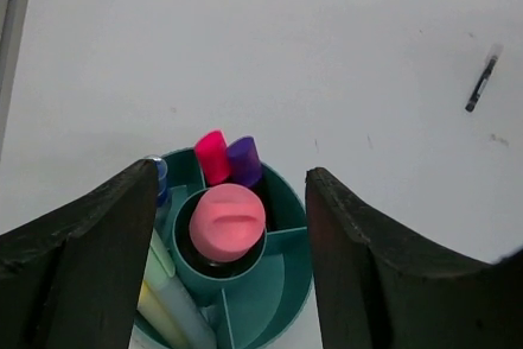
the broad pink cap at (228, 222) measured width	48 millimeters.
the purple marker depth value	341 millimeters.
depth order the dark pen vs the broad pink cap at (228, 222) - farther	The dark pen.
